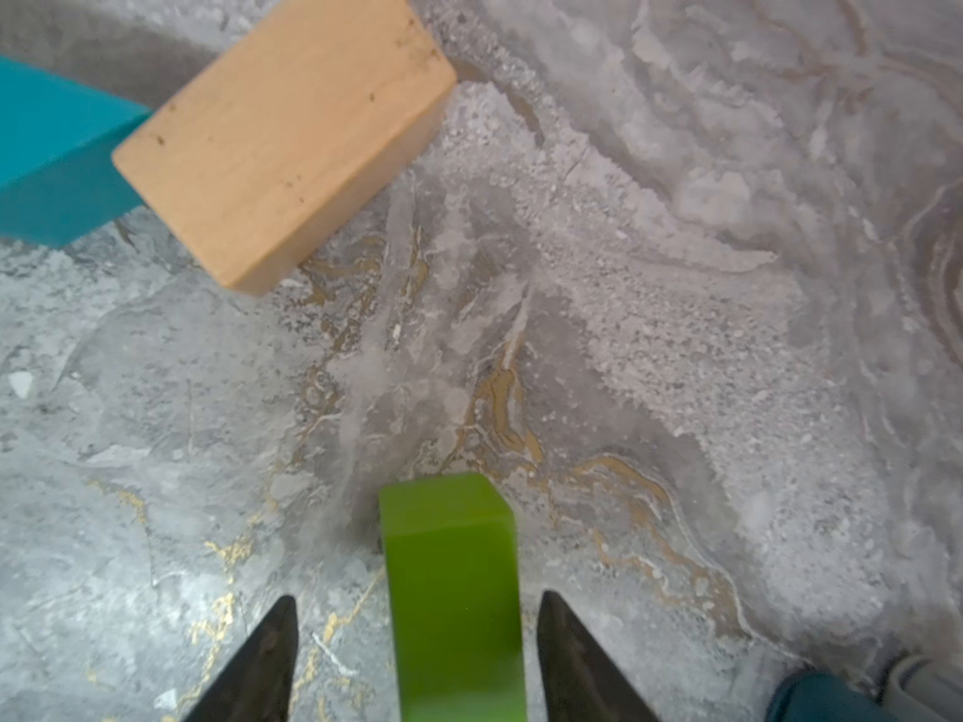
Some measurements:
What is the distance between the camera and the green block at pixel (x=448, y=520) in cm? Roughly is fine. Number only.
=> 9
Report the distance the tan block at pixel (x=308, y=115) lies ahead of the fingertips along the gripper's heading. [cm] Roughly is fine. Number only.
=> 3
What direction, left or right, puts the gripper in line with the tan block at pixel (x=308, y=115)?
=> left
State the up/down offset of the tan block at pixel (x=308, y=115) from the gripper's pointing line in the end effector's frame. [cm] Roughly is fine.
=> 9 up
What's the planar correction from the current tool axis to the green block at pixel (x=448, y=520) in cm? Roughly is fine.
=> 0 to the right, 2 up
